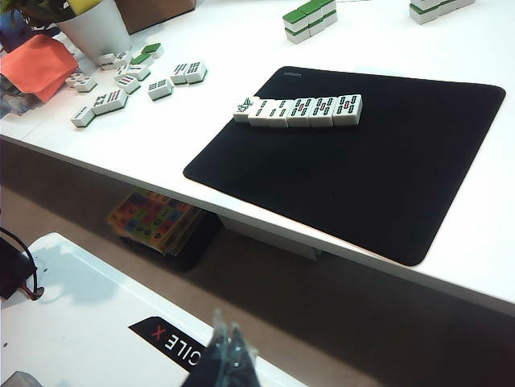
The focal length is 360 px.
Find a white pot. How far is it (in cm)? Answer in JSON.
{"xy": [97, 31], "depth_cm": 90.4}
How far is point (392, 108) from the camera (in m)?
0.51
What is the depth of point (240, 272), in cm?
132.4
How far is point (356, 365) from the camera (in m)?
1.01
